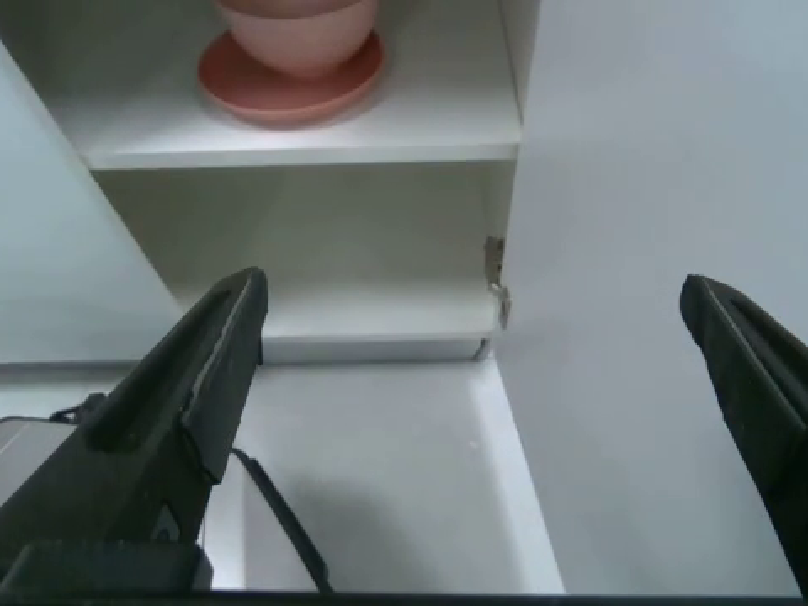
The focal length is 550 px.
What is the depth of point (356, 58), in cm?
52.2
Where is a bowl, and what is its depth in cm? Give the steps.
Location: (295, 27)
Opposite edges: (234, 38), (366, 38)
Apparent size = 366 - 234 = 132 px
Real size ≈ 11.6 cm
Distance from the camera = focal length * real size / apparent size = 550 * 11.6 / 132 = 48.3 cm
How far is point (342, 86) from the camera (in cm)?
49.8
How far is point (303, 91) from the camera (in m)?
0.493
